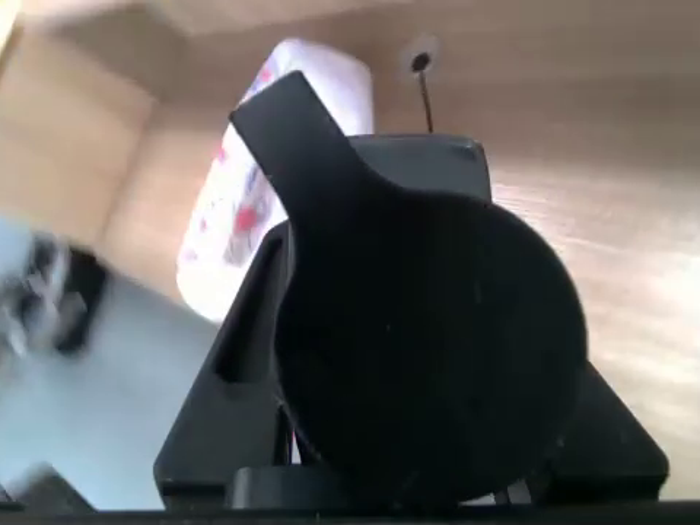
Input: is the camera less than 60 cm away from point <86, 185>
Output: No
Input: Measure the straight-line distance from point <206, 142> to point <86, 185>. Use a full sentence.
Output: The vector from point <206, 142> to point <86, 185> has a length of 27.9 cm.
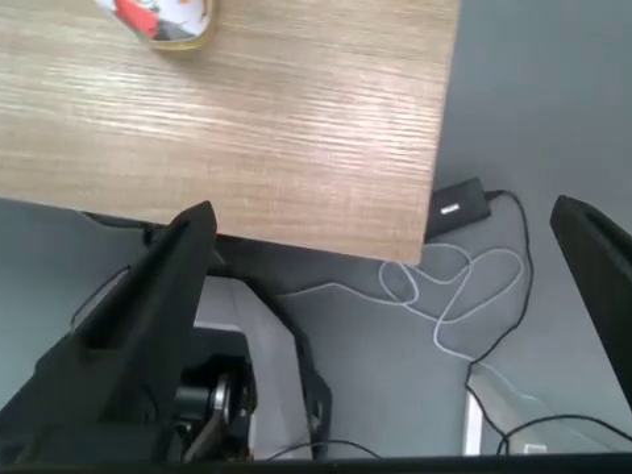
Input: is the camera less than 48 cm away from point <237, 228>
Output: Yes
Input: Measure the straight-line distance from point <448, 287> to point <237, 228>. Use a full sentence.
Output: The vector from point <448, 287> to point <237, 228> has a length of 73.1 cm.
